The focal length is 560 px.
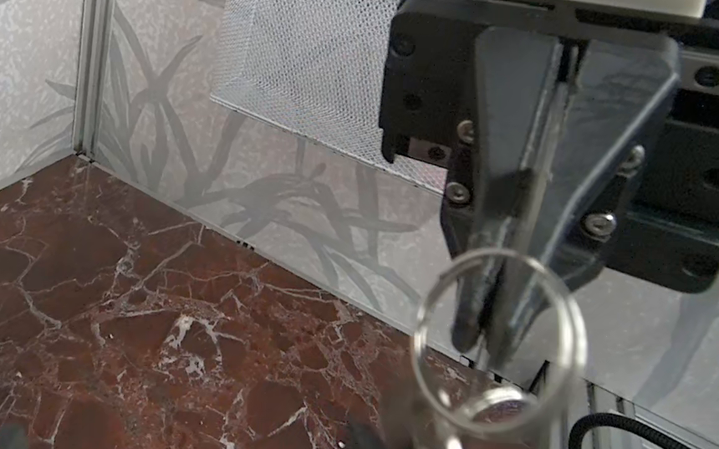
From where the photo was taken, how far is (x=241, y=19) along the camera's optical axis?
0.636m

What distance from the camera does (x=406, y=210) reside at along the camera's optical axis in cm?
79.1

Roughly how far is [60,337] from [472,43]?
1.742 ft

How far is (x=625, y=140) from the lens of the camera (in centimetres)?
15.1

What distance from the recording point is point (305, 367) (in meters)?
0.656

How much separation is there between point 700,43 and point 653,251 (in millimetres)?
55

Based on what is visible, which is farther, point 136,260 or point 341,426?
point 136,260

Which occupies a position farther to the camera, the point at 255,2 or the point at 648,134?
the point at 255,2

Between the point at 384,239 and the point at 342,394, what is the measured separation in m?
0.231

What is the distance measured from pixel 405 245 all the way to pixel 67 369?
1.502 feet

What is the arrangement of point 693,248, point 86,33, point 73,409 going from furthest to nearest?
point 86,33
point 73,409
point 693,248

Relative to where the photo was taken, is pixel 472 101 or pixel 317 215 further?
pixel 317 215

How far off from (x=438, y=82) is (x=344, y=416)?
49.2 centimetres

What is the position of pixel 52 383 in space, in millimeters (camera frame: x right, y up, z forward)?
(-292, -147, 507)

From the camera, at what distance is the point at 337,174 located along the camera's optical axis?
2.609 ft

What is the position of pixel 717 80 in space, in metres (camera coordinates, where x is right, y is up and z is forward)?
(0.089, 0.037, 0.179)

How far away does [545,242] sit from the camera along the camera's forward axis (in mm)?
140

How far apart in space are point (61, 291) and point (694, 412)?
722 mm

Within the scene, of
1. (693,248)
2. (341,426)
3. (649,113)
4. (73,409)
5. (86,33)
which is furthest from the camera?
(86,33)

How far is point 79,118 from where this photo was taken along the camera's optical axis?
2.772ft

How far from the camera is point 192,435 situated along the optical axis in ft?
1.753

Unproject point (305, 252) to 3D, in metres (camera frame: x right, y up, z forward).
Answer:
(-0.085, -0.037, 0.859)

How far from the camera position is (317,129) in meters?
0.679
